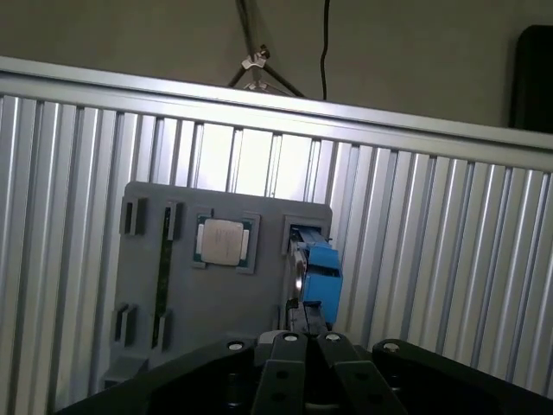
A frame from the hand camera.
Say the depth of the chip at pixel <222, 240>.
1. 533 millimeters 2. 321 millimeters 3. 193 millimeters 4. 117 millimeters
2
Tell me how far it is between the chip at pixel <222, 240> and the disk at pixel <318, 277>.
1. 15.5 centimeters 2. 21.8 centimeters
1
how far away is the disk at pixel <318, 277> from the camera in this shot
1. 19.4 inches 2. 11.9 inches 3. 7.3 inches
3
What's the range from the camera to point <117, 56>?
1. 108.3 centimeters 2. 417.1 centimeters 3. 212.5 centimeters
1
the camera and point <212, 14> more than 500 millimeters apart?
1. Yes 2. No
1
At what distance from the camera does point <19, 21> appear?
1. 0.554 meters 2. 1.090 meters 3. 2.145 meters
2
